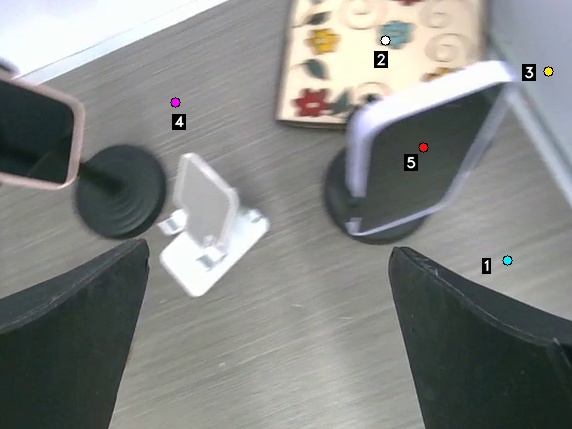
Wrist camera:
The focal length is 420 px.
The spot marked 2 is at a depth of 18.1 inches.
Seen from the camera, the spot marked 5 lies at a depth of 8.4 inches.
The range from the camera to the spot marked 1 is 15.7 inches.
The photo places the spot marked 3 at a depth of 16.9 inches.
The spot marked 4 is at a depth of 19.4 inches.
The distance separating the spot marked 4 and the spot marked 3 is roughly 15.9 inches.
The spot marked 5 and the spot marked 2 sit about 11.6 inches from each other.
